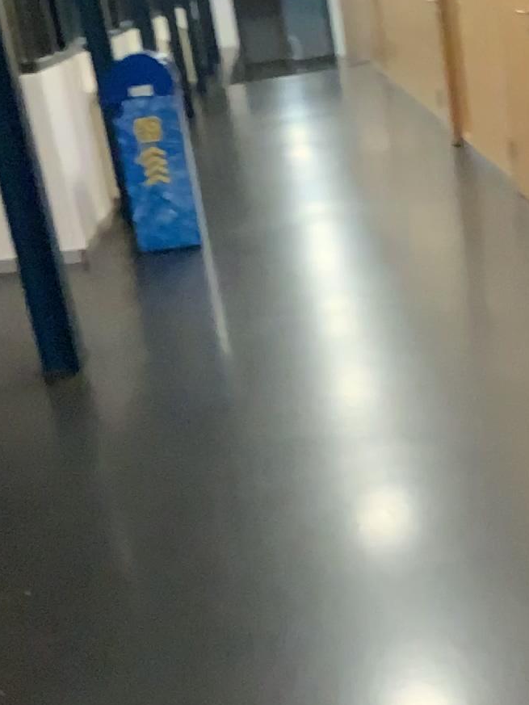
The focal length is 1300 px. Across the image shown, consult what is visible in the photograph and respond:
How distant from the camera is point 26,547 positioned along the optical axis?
363cm

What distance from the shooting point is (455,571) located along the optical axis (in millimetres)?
3072

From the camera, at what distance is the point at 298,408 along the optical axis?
14.4ft

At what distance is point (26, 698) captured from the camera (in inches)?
111

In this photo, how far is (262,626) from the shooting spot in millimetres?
2964

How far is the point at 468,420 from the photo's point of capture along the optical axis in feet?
13.3

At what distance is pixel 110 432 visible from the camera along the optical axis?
14.6 ft

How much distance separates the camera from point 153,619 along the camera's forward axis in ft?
10.1
